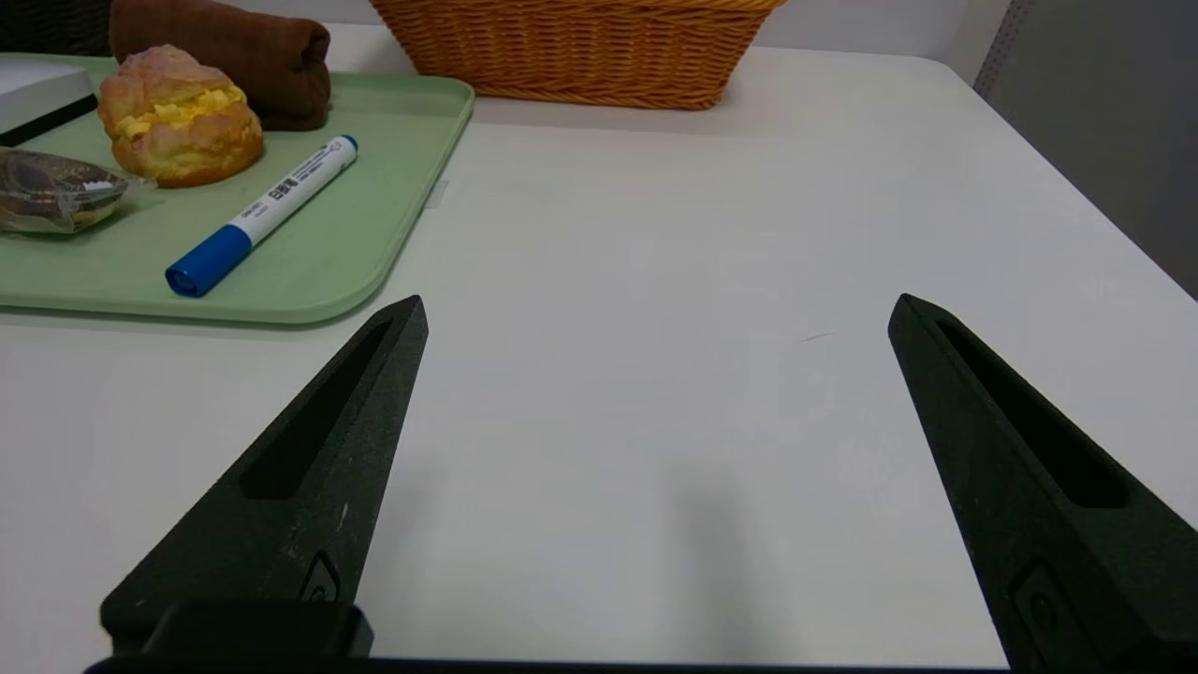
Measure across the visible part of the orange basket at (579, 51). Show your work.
Real size ~ 23.6 cm
Edge pixels: (406, 55), (743, 55)
Apparent size = 743 - 406 = 337 px
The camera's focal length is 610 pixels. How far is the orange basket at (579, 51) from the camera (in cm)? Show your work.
Distance = focal length * real size / apparent size = 610 * 23.6 / 337 = 42.7 cm
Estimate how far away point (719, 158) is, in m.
0.392
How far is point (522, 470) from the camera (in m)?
0.211
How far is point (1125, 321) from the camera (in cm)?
28.6
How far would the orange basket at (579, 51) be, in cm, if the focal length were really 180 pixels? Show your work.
Distance = focal length * real size / apparent size = 180 * 23.6 / 337 = 12.6 cm
